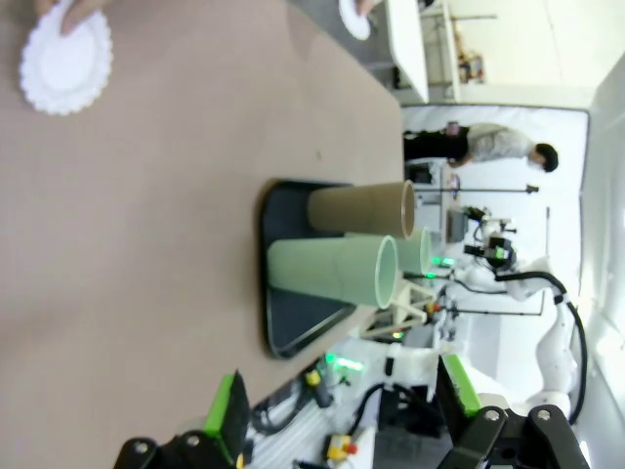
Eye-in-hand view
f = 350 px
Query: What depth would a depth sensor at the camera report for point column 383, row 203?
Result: 0.49 meters
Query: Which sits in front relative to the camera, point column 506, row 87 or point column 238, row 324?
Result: point column 238, row 324
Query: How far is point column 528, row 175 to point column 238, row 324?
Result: 3.71 meters
